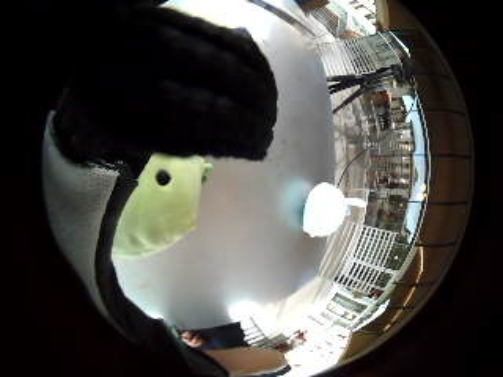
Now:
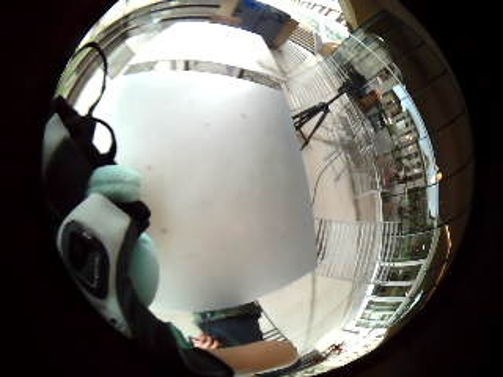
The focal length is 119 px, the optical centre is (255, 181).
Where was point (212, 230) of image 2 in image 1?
[172, 254]
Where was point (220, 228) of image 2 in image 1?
[190, 250]
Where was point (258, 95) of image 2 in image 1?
[288, 31]
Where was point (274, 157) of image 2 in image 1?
[306, 116]
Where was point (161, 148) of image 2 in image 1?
out of view
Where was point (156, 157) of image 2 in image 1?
out of view
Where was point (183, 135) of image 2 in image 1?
out of view
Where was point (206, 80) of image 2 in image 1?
out of view
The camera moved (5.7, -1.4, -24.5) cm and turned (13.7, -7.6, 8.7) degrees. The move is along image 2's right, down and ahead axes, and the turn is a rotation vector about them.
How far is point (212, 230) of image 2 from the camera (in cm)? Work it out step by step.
Match in image 1: (172, 254)
Lens distortion: too large to triangulate
Estimated depth ≈ 35.2 cm
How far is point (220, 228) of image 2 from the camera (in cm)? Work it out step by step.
Match in image 1: (190, 250)
Lens distortion: too large to triangulate
Estimated depth ≈ 36.5 cm
